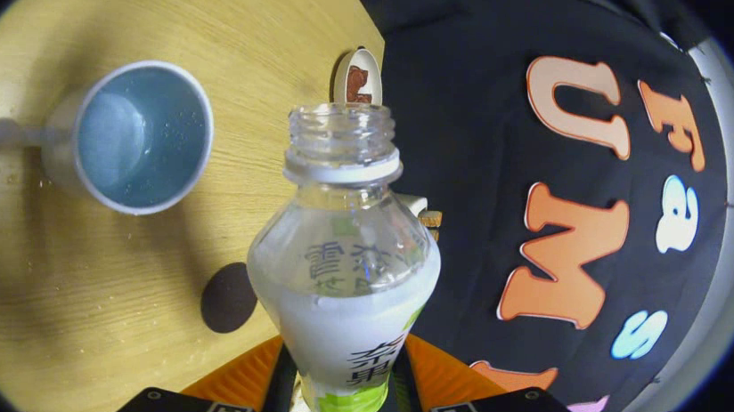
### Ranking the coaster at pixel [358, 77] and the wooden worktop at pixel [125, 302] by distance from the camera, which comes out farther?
The coaster

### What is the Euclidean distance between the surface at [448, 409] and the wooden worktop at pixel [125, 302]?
0.279 metres

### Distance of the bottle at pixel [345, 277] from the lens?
0.075 metres

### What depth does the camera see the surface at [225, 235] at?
0.320 metres

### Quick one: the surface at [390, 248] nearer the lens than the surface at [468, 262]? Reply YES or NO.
YES

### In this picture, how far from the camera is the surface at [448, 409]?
0.067 metres

